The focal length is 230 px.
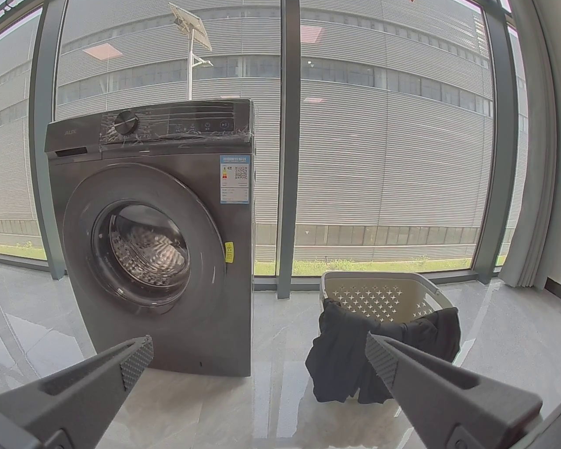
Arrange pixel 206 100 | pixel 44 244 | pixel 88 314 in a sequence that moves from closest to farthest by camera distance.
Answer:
1. pixel 206 100
2. pixel 88 314
3. pixel 44 244

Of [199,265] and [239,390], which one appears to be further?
[239,390]

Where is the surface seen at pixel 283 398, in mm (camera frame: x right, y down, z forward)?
(22, 551, 615)

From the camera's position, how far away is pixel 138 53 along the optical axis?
2.952 ft

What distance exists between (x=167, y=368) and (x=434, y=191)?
1627 millimetres

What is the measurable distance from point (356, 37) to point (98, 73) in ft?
4.72

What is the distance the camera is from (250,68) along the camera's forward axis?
1.00 metres

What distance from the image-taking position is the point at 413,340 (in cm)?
50.1

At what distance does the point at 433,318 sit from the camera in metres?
0.51

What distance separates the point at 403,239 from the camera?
1.33m

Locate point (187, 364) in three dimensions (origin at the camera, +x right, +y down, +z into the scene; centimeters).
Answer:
(-29.4, 46.3, 63.4)

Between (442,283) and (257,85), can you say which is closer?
(257,85)

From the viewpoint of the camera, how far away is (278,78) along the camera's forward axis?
3.366ft

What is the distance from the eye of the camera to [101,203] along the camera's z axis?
46.5 cm

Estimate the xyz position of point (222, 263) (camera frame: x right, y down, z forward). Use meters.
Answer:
(-0.139, 0.095, 0.536)

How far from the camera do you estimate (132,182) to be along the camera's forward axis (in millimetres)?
459

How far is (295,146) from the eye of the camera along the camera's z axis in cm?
98.1

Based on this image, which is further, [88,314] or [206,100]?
[88,314]

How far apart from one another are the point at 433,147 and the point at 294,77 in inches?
36.04

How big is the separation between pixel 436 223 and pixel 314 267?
848 millimetres

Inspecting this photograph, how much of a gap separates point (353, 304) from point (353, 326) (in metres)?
0.30

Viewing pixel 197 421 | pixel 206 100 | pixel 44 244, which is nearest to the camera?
pixel 206 100

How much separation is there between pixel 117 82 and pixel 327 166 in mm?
1249
